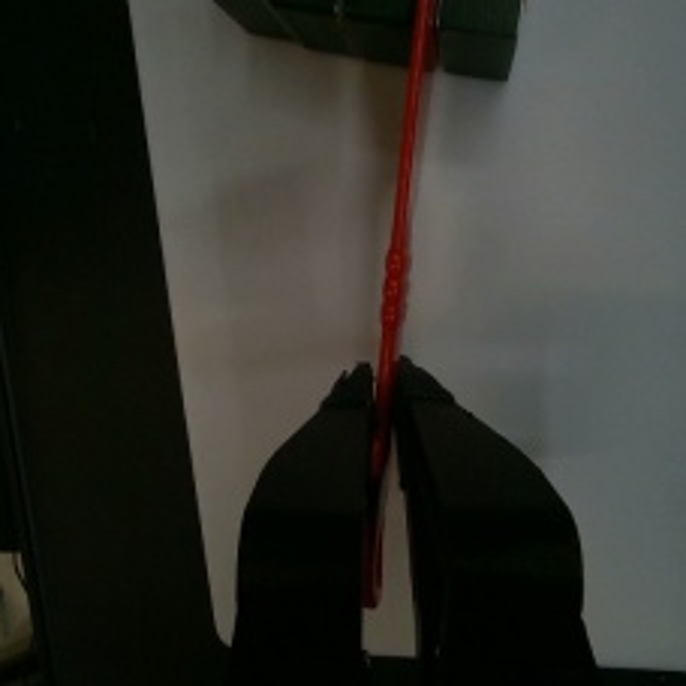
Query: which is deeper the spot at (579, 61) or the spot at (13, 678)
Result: The spot at (13, 678).
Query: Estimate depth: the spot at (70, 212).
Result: 19.7 cm.
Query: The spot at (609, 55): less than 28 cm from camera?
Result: Yes.
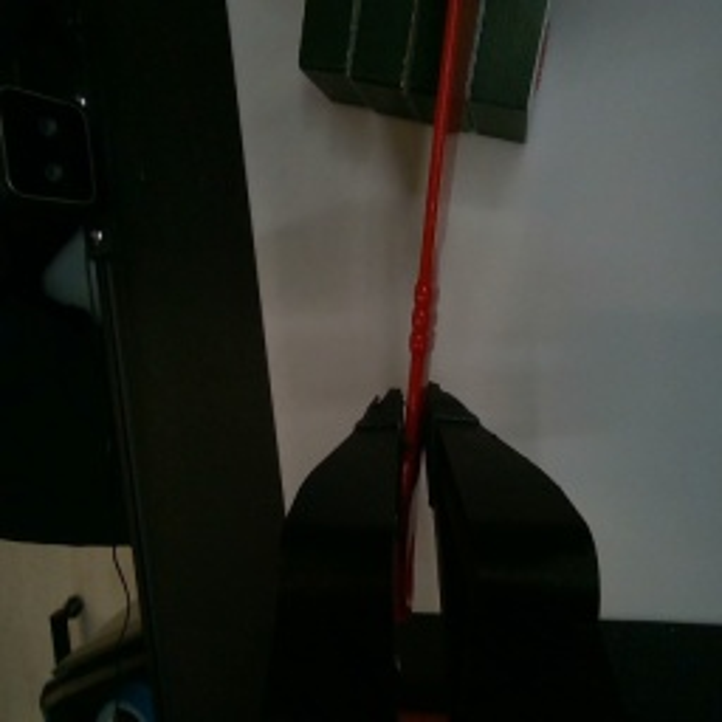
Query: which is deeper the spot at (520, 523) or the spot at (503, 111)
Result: The spot at (503, 111).
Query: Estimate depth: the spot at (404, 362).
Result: 20.1 cm.
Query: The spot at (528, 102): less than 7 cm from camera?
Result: No.
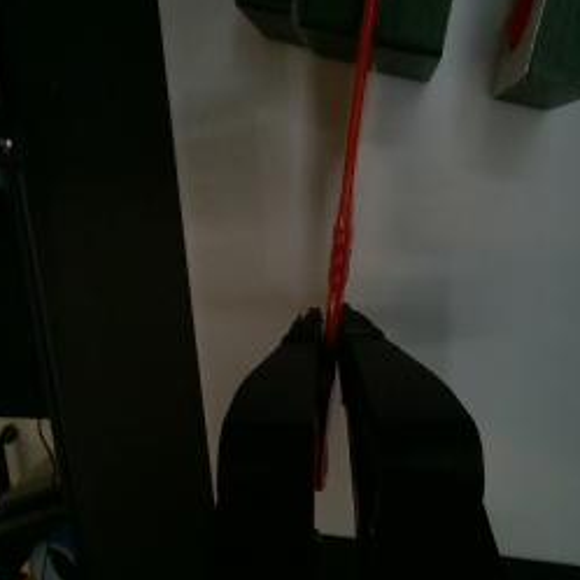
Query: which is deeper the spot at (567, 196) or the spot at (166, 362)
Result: The spot at (166, 362).
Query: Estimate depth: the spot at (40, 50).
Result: 18.0 cm.
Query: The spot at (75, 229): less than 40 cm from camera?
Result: Yes.
